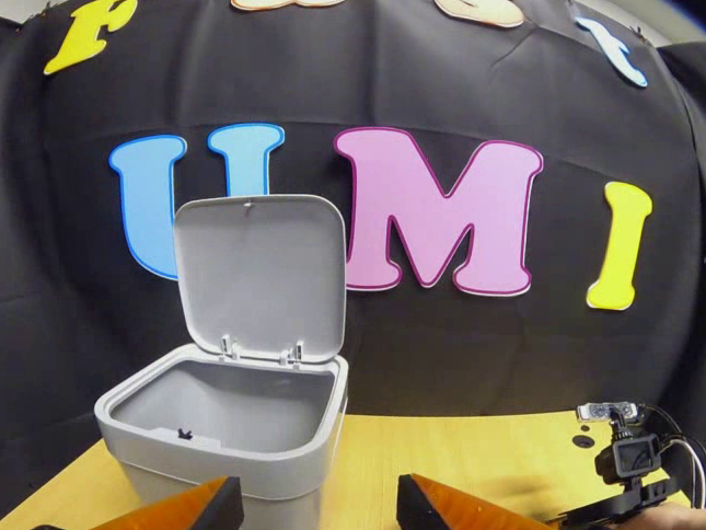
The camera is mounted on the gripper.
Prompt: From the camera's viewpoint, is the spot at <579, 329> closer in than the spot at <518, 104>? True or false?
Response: False.

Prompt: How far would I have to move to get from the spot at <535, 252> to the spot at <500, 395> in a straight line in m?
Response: Just about 0.360 metres.

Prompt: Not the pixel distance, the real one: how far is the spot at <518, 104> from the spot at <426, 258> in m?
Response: I get 0.373 metres.

